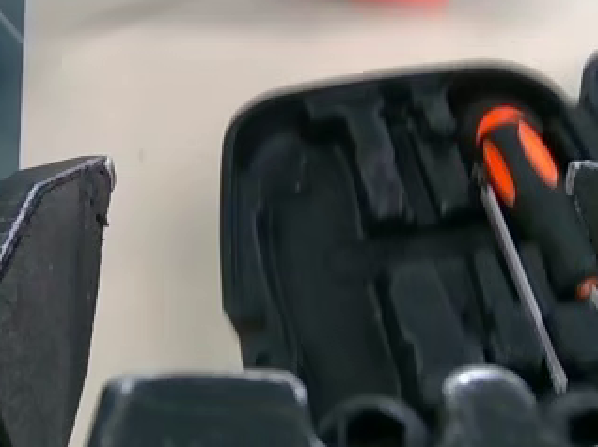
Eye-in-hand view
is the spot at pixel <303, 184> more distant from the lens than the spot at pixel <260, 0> No.
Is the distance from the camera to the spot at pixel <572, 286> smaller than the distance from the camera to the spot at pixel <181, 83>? Yes.
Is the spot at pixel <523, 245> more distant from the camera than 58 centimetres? No.
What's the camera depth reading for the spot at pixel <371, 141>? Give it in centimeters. About 28.5 centimetres.
